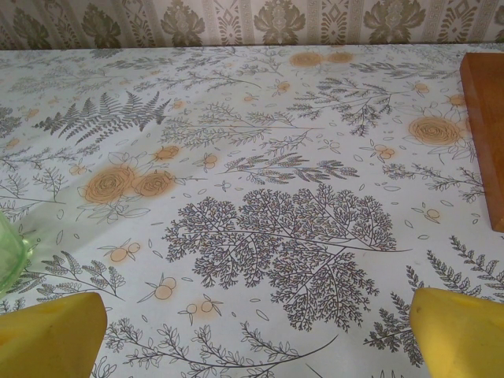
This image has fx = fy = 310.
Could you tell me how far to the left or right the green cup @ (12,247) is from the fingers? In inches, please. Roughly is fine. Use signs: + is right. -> -6
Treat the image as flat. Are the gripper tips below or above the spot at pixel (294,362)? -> above
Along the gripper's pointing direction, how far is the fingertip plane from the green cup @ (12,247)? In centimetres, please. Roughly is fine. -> 10
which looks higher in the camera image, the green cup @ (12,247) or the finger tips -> the green cup @ (12,247)
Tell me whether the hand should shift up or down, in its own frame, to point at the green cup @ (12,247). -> down
